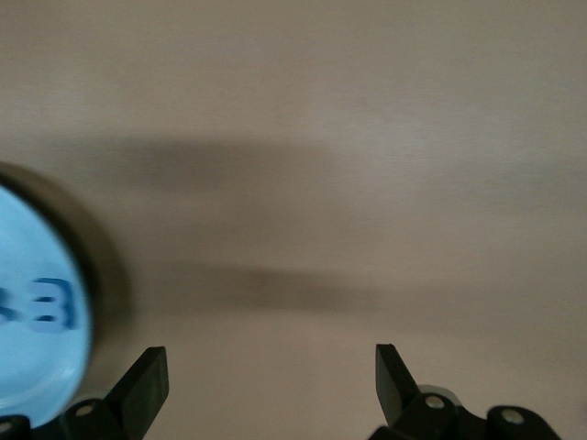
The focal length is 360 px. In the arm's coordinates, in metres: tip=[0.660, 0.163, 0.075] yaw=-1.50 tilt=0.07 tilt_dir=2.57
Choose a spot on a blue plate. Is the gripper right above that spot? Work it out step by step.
Blue plate: pixel (28, 367)
Spot straight below the gripper: (282, 291)
Offset right in the image: about -0.180 m
Offset up in the image: about -0.055 m
Image right, in the arm's axes = (cos(yaw), sin(yaw)) = (cos(-1.50), sin(-1.50)) = (0.071, -0.997)
Image up, in the arm's axes = (-sin(yaw), cos(yaw)) = (0.997, 0.071)
Move = offset right * image right + offset up * image up = -0.180 * (0.071, -0.997) + (-0.055) * (0.997, 0.071) = (-0.068, 0.176) m
New position = tip + move = (0.660, 0.163) + (-0.068, 0.176) = (0.592, 0.339) m
Length of the move = sqrt((-0.068)^2 + 0.176^2) = 0.189 m
Lined up (within 0.02 m)? 0.189 >= 0.02, so no
